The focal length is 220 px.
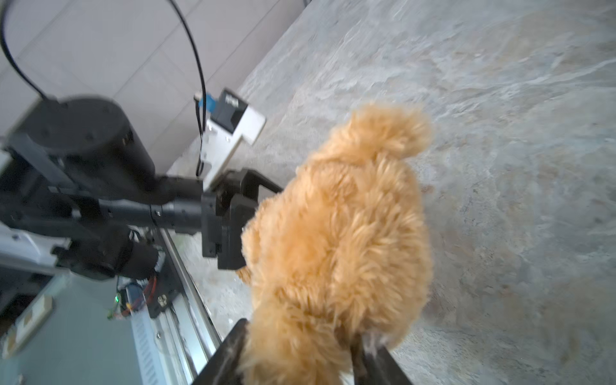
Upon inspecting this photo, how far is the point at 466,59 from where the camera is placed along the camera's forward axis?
32.1cm

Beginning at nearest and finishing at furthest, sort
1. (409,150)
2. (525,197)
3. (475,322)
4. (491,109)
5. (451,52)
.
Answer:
1. (409,150)
2. (475,322)
3. (525,197)
4. (491,109)
5. (451,52)

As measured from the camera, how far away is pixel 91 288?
0.513m

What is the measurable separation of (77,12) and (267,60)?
39.7cm

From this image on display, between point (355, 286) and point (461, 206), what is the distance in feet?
0.762

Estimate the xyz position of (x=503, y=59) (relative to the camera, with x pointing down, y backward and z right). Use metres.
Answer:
(-0.188, -0.295, 0.280)

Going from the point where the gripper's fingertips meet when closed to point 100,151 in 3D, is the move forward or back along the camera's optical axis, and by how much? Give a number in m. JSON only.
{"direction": "forward", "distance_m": 0.071}

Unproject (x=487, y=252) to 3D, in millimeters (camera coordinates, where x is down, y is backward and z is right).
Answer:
(42, -217, 191)

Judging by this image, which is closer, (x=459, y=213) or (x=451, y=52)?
(x=459, y=213)

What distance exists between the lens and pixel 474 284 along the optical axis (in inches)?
8.30

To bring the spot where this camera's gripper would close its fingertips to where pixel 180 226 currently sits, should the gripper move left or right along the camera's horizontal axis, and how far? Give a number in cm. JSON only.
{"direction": "left", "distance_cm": 12.3}

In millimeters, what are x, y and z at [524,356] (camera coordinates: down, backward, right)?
(114, -178, 188)

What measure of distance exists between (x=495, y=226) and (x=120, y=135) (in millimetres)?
356

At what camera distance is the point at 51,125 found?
162 millimetres

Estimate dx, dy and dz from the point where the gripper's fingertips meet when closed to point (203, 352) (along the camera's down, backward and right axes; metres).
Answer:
(0.144, -0.218, -0.132)

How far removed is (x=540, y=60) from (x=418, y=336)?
350mm

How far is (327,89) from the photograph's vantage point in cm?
43.7

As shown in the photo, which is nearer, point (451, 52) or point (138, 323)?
point (451, 52)

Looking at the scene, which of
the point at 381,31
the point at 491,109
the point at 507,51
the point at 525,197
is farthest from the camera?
the point at 381,31

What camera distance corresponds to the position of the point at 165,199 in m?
0.220

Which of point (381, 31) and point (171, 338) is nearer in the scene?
point (171, 338)

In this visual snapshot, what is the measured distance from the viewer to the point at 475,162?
256 mm

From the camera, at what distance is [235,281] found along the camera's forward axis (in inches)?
13.37

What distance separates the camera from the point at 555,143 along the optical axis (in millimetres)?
230

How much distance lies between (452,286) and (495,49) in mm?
320

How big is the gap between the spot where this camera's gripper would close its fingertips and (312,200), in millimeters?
54

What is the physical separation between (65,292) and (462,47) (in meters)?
0.987
